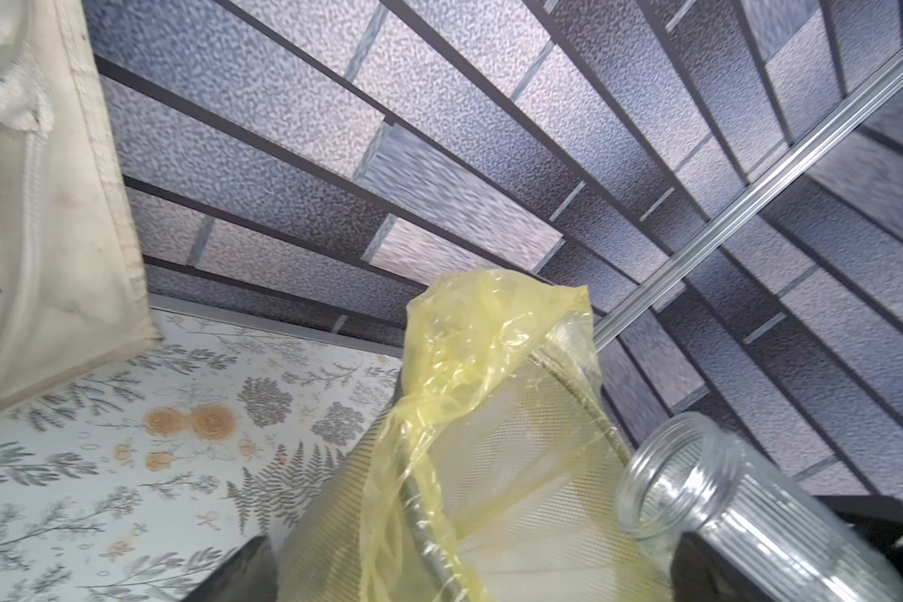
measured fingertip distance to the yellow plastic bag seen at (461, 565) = 8.9 centimeters
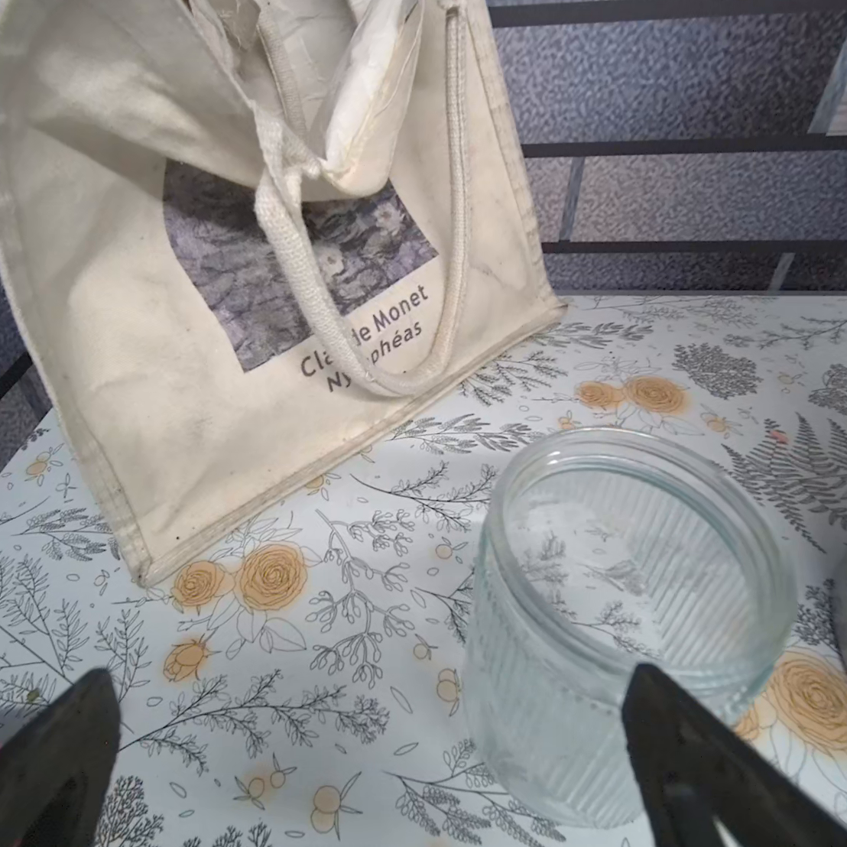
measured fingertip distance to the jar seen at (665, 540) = 13.0 centimeters
